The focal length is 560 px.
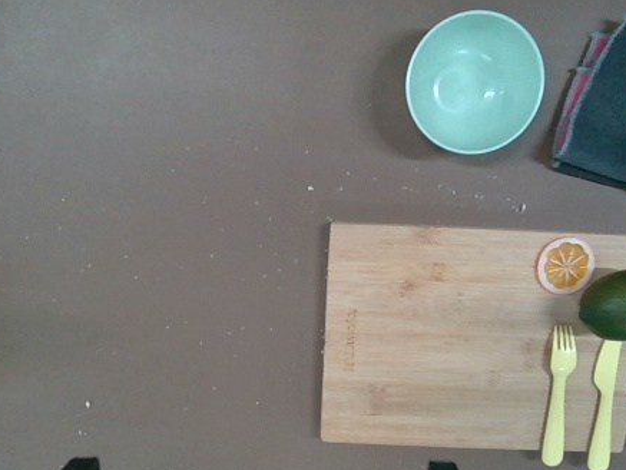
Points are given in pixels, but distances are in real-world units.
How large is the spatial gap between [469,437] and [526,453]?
2.86 inches

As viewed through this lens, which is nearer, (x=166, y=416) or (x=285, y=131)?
(x=285, y=131)

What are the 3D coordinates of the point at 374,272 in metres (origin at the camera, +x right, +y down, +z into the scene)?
(0.062, 0.039, 0.556)

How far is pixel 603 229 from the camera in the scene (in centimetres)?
56.0

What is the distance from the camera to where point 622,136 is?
529mm

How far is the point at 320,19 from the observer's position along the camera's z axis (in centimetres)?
53.5

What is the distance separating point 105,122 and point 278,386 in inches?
12.74

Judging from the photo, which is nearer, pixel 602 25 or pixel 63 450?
pixel 602 25

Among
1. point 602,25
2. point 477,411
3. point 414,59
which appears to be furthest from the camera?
point 477,411

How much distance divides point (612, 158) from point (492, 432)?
0.989 feet

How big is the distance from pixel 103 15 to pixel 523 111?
400mm

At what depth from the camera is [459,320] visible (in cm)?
56.1

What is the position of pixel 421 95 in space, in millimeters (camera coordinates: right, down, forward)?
(100, -128, 520)

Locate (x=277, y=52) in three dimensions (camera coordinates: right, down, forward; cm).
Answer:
(-3.4, -17.3, 54.0)

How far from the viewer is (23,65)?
1.787 feet

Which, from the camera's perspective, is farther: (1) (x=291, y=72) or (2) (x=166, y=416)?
(2) (x=166, y=416)

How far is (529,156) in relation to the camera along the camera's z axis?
55.0 cm

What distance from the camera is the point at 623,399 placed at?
0.57 m

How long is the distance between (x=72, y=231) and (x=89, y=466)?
1.555 feet

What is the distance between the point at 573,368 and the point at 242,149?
401mm

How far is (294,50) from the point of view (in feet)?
1.77

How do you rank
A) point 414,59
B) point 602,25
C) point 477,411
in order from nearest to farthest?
point 414,59 < point 602,25 < point 477,411

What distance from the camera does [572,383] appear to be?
0.57 m
